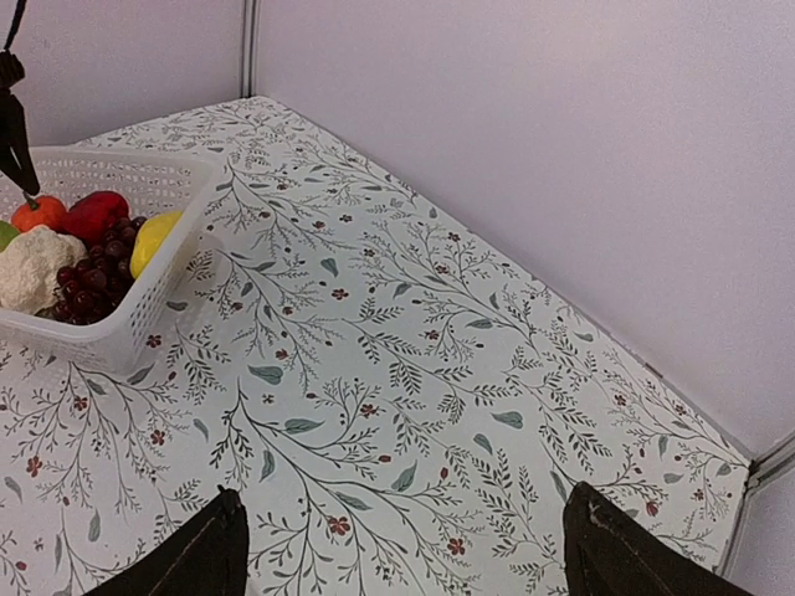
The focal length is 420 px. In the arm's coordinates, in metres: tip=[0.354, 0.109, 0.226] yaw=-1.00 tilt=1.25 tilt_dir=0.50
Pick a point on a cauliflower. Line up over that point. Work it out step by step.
Cauliflower: at (31, 261)
Spot straight below the gripper: (343, 594)
Error right in the picture ≈ -0.336 m
Error up in the picture ≈ 0.218 m
Picture right, in the arm's axes = (cos(yaw), sin(yaw)) = (cos(-1.00), sin(-1.00)) = (0.540, -0.841)
Picture up, in the arm's axes = (-sin(yaw), cos(yaw)) = (0.841, 0.540)
Move = error right × picture right + error up × picture up = -0.336 × (0.540, -0.841) + 0.218 × (0.841, 0.540) = (0.002, 0.400) m
Target = tip + move = (0.354, 0.109) + (0.002, 0.400) = (0.356, 0.509) m
Length of the move = √(0.002² + 0.400²) = 0.400 m
Lined up already (within 0.02 m)? 0.400 ≥ 0.02, so no
